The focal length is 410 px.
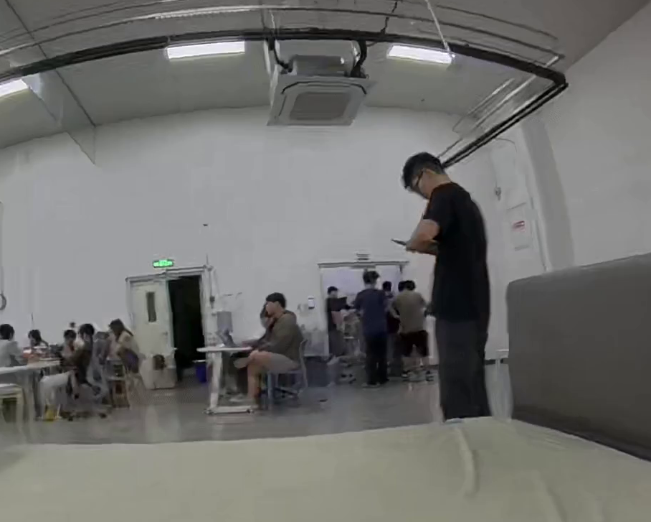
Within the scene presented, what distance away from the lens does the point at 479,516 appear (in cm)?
65.1

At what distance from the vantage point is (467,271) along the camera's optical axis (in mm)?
1789

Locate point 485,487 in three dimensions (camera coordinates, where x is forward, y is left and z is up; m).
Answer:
(0.789, -0.389, -0.460)

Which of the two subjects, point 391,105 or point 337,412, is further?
point 391,105

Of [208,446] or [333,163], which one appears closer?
[208,446]

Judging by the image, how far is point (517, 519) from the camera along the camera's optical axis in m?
0.620

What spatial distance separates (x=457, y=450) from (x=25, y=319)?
7.749 meters

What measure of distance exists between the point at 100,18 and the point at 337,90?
3180 millimetres

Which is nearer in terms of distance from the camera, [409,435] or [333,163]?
[409,435]

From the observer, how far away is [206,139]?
758.4 centimetres

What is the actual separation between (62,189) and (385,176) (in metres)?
6.303

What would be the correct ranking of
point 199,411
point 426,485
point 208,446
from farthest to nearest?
point 199,411, point 208,446, point 426,485

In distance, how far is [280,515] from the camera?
2.255ft

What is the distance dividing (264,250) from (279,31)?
4291 mm

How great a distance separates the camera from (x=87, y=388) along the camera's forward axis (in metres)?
3.988

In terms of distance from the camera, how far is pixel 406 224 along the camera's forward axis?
26.666 ft

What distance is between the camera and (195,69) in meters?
6.413

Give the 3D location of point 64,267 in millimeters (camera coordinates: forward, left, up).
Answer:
(6481, 4737, 67)

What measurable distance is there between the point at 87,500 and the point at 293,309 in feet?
21.786

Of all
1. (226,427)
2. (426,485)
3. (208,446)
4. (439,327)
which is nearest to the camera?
(426,485)

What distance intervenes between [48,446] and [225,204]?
6.587 metres

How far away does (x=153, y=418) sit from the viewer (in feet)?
13.152

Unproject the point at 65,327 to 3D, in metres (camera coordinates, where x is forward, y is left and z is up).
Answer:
(6.267, 4.658, -1.056)
